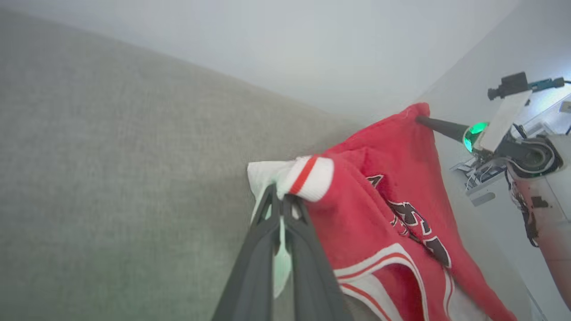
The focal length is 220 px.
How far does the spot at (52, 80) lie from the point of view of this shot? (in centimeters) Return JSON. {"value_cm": 18}
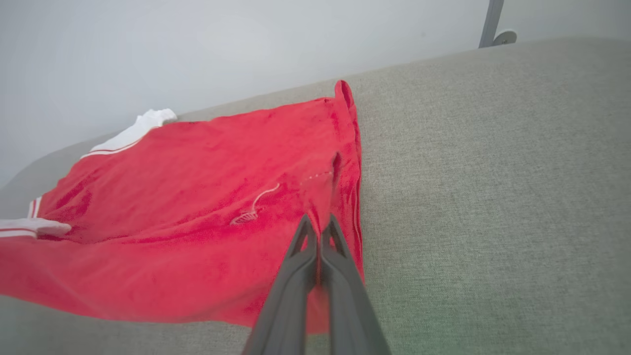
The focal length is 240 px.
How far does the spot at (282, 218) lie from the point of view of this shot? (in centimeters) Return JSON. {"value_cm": 19}
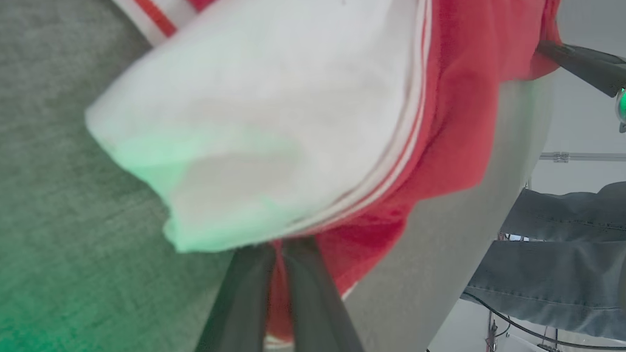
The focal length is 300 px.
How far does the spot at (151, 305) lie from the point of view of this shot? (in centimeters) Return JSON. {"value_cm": 8}
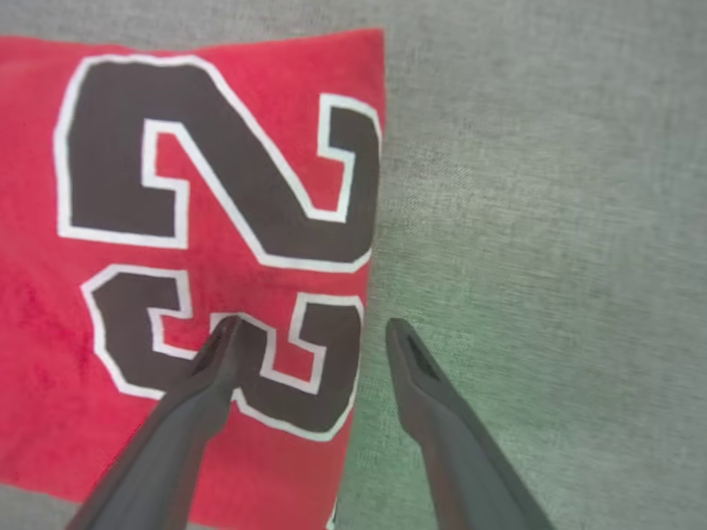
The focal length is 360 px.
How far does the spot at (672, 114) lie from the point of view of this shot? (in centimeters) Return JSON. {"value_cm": 13}
